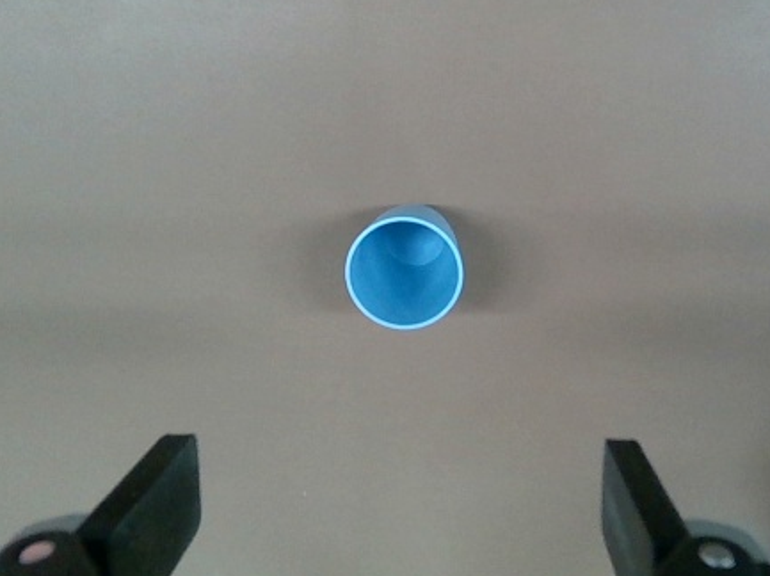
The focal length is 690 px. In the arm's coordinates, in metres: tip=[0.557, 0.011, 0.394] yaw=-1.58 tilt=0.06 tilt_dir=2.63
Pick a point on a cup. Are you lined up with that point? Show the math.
Cup: at (402, 264)
Where the gripper would land: (447, 198)
Offset right in the picture ≈ -0.038 m
Offset up in the picture ≈ -0.051 m
Picture right, in the arm's axes = (cos(yaw), sin(yaw)) = (cos(-1.58), sin(-1.58)) = (-0.009, -1.000)
Picture up, in the arm's axes = (-sin(yaw), cos(yaw)) = (1.000, -0.009)
Move = offset right × picture right + offset up × picture up = -0.038 × (-0.009, -1.000) + (-0.051) × (1.000, -0.009) = (-0.051, 0.038) m
Goal = tip + move = (0.557, 0.011) + (-0.051, 0.038) = (0.506, 0.049) m
Distance to move = √((-0.051)² + 0.038²) = 0.064 m
Lined up (within 0.02 m)? 0.064 ≥ 0.02, so no
